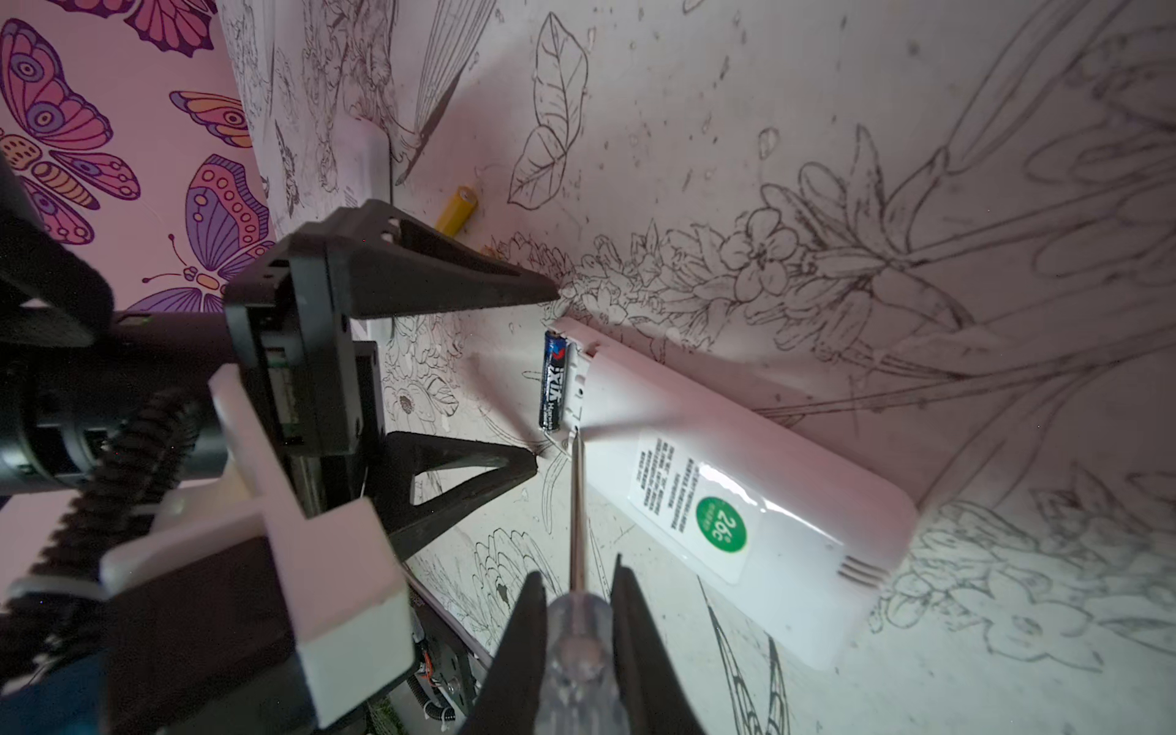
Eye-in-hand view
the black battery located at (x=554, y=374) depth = 16.3 centimetres
